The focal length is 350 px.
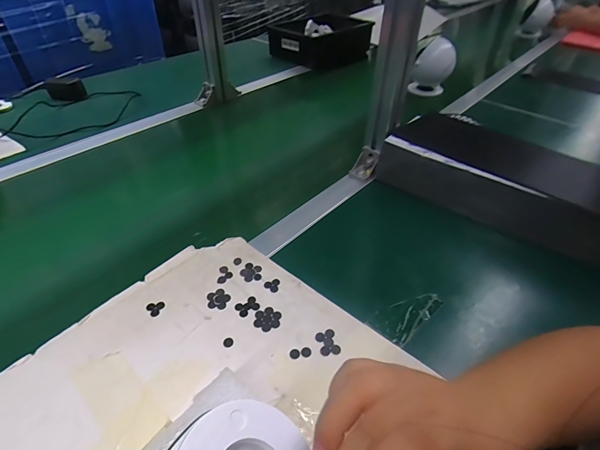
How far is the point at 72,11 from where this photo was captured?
0.94 meters

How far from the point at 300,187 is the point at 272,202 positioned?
0.859 ft

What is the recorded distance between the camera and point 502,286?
1.402 feet

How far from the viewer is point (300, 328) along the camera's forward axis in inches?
14.77

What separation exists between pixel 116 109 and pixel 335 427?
0.90 m

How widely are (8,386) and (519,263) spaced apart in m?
0.58

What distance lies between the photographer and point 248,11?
55.32 inches

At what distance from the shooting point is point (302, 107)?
1.73 m

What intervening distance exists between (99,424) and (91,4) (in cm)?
109.6

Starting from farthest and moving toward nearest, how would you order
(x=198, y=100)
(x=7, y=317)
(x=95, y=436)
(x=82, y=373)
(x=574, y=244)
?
(x=7, y=317) → (x=198, y=100) → (x=574, y=244) → (x=82, y=373) → (x=95, y=436)

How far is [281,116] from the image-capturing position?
1860 millimetres

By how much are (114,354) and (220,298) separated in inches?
4.61

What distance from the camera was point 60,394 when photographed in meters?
0.32

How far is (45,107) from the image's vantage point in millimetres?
781

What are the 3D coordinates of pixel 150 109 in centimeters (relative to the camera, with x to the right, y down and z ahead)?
(-38.9, -30.0, 91.6)

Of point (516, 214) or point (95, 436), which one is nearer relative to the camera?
point (95, 436)

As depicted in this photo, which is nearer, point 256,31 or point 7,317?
point 7,317

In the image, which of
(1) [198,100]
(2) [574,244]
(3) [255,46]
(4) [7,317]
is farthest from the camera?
(3) [255,46]

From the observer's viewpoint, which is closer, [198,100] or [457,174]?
[457,174]

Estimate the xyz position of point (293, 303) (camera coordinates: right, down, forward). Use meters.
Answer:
(-0.008, 0.089, 0.399)

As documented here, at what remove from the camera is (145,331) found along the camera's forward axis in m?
0.37

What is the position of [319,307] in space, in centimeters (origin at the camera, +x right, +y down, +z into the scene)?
(2.2, 9.3, 39.7)

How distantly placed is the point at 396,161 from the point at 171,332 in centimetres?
40.0
